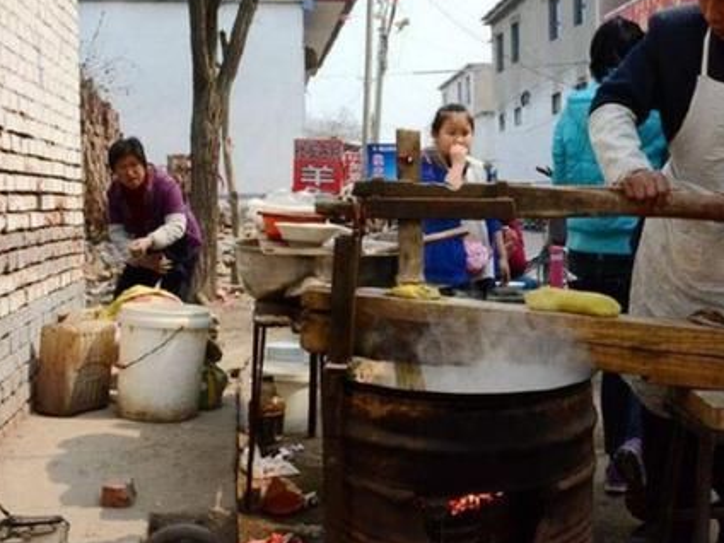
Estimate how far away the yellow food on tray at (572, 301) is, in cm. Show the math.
Endpoints: (523, 297), (621, 308)
Physical size ≈ 27.7 cm
Apparent size = √((621 - 523)² + (308 - 297)²) = 99 px
Focal length ≈ 990 px
Distance from the camera = focal length · physical size / apparent size = 990 · 27.7 / 99 = 277.0 cm
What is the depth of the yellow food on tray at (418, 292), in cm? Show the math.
Endpoints: (387, 292), (441, 293)
Physical size ≈ 15.2 cm
Apparent size = √((441 - 387)² + (293 - 292)²) = 54 px
Distance from the camera = focal length · physical size / apparent size = 990 · 15.2 / 54 = 278.7 cm
